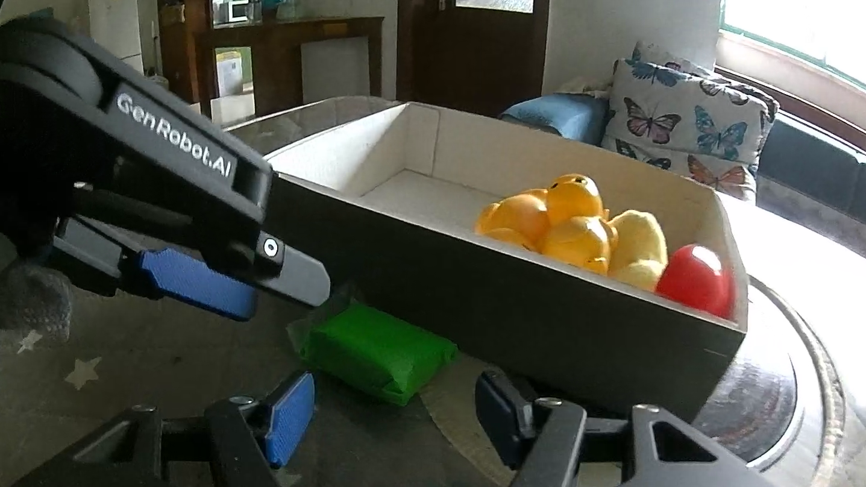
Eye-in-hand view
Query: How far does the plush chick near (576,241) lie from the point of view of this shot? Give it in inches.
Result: 8.5 inches
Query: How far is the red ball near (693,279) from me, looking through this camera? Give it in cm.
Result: 17.0 centimetres
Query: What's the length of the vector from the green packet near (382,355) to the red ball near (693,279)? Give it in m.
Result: 0.148 metres
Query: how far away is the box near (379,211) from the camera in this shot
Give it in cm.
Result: 21.7 centimetres
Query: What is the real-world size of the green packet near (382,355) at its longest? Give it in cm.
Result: 5.8 centimetres
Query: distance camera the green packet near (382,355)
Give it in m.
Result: 0.195 metres
